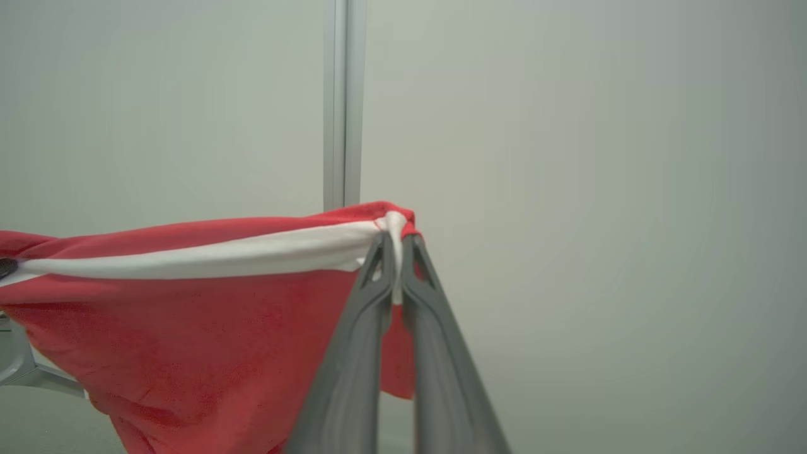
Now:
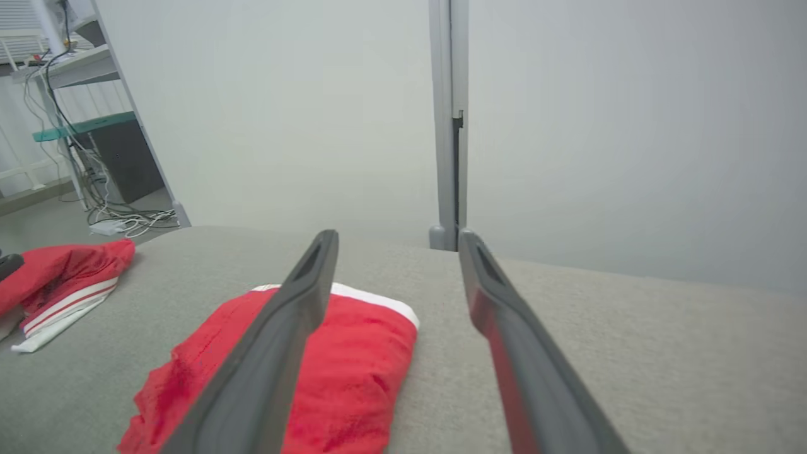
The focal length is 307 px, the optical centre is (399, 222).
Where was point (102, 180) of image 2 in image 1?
out of view
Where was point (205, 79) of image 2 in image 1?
[57, 191]
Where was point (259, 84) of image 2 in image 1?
[120, 210]
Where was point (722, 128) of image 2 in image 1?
[561, 325]
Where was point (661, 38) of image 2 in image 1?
[507, 246]
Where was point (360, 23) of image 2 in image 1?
[238, 179]
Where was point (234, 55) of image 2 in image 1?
[96, 176]
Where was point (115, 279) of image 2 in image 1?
out of view
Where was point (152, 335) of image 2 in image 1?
out of view
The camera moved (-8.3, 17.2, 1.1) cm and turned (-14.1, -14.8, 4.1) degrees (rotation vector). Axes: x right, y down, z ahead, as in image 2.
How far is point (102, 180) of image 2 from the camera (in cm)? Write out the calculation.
Match in image 1: out of view, so can't triangulate
Estimated depth ≈ 174.9 cm
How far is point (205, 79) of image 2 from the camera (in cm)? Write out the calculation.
Match in image 1: (57, 191)
Lens distortion: too large to triangulate
Estimated depth ≈ 78.0 cm
